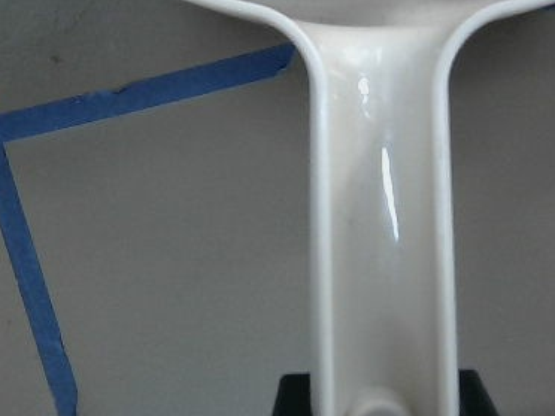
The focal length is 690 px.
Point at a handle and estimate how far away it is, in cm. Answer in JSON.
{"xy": [384, 278], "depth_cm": 13.9}
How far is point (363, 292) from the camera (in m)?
0.14
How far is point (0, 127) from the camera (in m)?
0.24
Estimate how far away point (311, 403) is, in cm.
14.3
